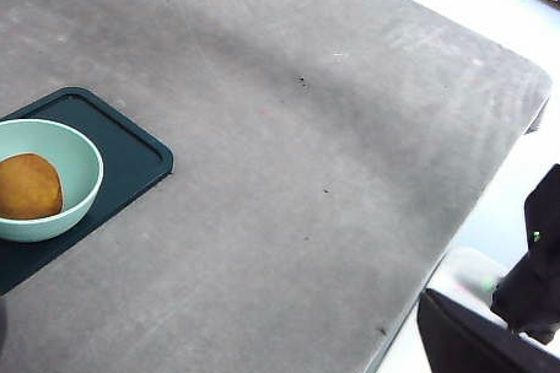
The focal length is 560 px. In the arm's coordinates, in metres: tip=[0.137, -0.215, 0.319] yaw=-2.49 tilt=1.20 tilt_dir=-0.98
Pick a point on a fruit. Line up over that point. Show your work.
Fruit: at (26, 187)
Where the gripper would land: below the image
Offset right in the image ≈ -0.122 m
Offset up in the image ≈ 0.264 m
Image right, in the arm's axes = (cos(yaw), sin(yaw)) = (cos(-2.49), sin(-2.49)) = (-0.795, -0.606)
Image up, in the arm's axes = (-sin(yaw), cos(yaw)) = (0.606, -0.795)
Move = offset right * image right + offset up * image up = -0.122 * (-0.795, -0.606) + 0.264 * (0.606, -0.795) = (0.257, -0.136) m
Goal = tip + move = (0.137, -0.215) + (0.257, -0.136) = (0.394, -0.351) m
Length of the move = sqrt(0.257^2 + (-0.136)^2) = 0.291 m
Lined up to begin with (within 0.02 m)? 0.291 >= 0.02, so no
